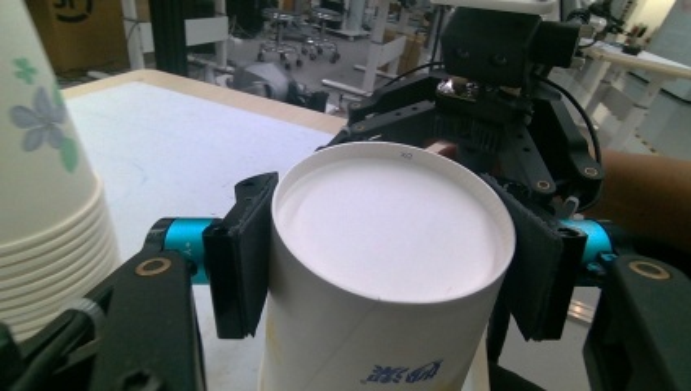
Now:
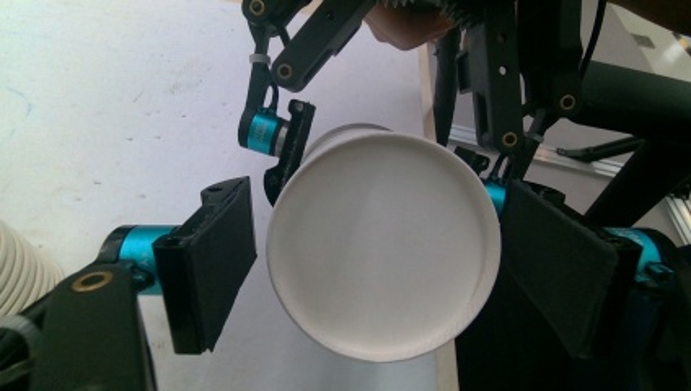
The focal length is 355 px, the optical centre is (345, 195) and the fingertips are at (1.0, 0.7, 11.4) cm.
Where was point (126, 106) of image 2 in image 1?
[215, 189]
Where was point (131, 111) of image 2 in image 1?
[218, 193]
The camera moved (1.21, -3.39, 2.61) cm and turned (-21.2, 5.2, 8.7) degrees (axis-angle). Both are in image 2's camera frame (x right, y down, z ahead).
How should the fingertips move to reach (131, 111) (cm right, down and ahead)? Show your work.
In image 1: (218, 193)
Lens distortion: small
Corrected for the turn = (218, 193) rotated by (21.2, -5.2, -8.7) degrees = (161, 78)
Parallax in y = 78 - 111 = -33 px
Pixels from centre = 78 - 195 = -117 px
Depth = (focal length * move down - pixels from centre * move ahead) / parallax = (355 * (-3.39) - (-117) * 2.61) / (-33) = (-1203.45 - (-305.37)) / (-33) = -898.08 / (-33) = 27.2 cm
Right of the camera ≈ -16.6 cm
Down from the camera ≈ -6.4 cm
From the fingertips = (right, down, depth) - fingertips = (-16.6, -6.4, 27.2) - (1.0, 0.7, 11.4) = (-17.6, -7.1, 15.8) cm
Would closing now pinch that exact spot? no
